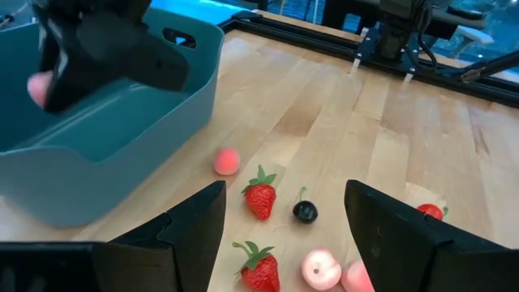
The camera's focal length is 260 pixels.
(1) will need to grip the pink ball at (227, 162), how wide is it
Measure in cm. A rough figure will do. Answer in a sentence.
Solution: The true width of the pink ball at (227, 162) is 3 cm.
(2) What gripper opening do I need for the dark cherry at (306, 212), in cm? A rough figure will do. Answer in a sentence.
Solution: The real-world width of the dark cherry at (306, 212) is close to 2 cm.
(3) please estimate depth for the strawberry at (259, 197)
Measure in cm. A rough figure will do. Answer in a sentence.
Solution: The range from the camera to the strawberry at (259, 197) is 27 cm.
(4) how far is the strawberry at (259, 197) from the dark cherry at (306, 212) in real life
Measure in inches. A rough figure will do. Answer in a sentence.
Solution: As the crow flies, the dark cherry at (306, 212) to the strawberry at (259, 197) is 2 in.
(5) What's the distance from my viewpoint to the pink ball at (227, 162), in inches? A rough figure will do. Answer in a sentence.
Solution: In camera coordinates, the pink ball at (227, 162) has a depth of 12 in.
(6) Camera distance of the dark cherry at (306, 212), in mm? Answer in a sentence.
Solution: The dark cherry at (306, 212) lies at roughly 264 mm from the camera.
